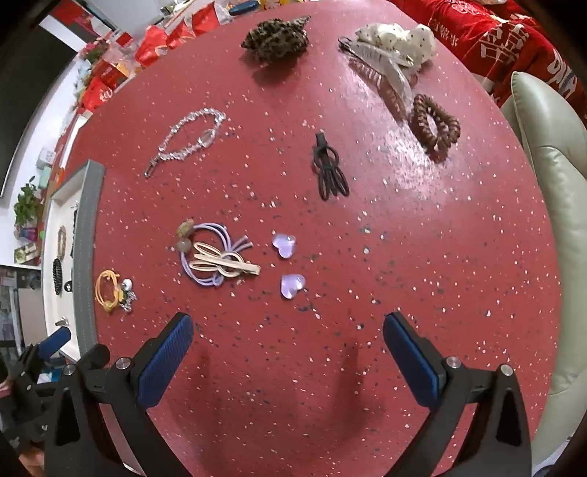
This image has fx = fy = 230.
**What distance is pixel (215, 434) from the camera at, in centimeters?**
15.8 centimeters.

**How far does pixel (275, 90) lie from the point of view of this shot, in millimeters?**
188 millimeters.

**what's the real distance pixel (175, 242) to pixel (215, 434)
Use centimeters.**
19.2 centimeters.

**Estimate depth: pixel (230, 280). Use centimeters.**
17.1 centimeters.

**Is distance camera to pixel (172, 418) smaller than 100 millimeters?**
No.

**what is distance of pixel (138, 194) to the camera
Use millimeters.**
212 millimeters.

